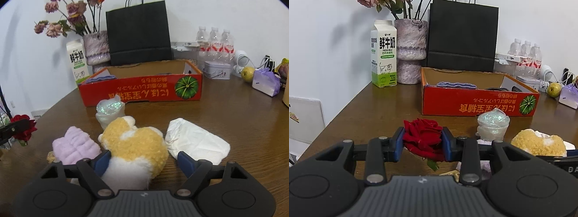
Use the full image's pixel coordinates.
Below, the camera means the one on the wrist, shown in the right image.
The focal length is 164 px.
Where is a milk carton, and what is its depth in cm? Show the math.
Pixel: (384, 54)
Opposite edges: (370, 53), (396, 53)
Apparent span = 396 - 370 = 26 px
Actual span ≈ 9.2 cm
Distance = focal length × actual span / apparent span = 164 × 9.2 / 26 = 58.0 cm
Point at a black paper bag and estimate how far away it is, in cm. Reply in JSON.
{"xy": [462, 36], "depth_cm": 56.2}
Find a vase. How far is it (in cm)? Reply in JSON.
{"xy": [410, 47], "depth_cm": 56.0}
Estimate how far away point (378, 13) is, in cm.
64.0
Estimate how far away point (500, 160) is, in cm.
7.2
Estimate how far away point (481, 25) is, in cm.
54.0
